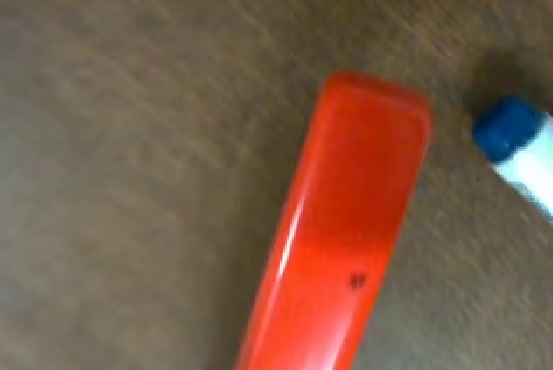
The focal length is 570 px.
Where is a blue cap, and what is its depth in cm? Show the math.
Position in the image: (506, 128)
Endpoints: (481, 146), (532, 107)
Apparent size = √((532 − 481)² + (146 − 107)²) = 64 px
Real size ≈ 1.3 cm
Depth = focal length × real size ÷ apparent size = 570 × 1.3 ÷ 64 = 11.6 cm
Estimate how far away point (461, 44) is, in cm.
13.1
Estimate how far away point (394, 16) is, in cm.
12.9
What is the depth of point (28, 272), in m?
0.142
